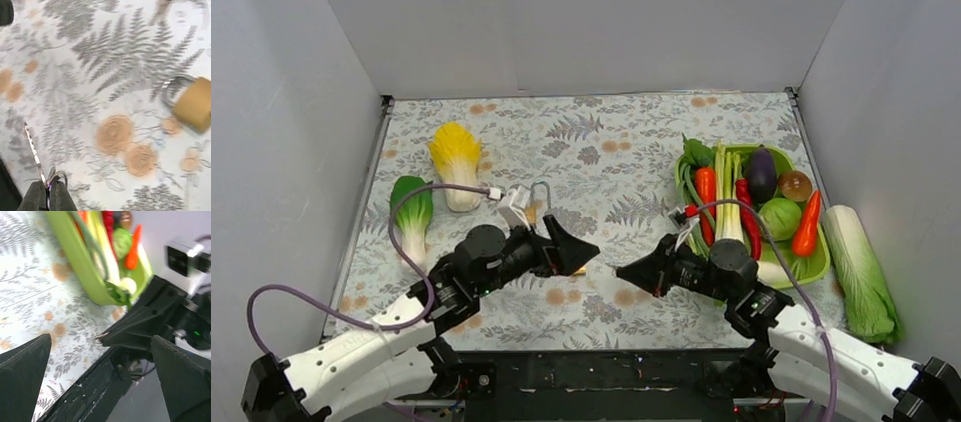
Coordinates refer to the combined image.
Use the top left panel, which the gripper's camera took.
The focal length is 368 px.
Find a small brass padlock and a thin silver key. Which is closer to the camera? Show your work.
Small brass padlock: at (201, 102), depth ≈ 27.7 cm
Thin silver key: at (32, 147), depth ≈ 38.4 cm
Comparison: 27.7 < 38.4
Closer: small brass padlock
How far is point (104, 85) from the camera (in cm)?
36.9
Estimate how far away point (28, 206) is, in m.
0.115
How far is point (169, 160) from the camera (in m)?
0.293
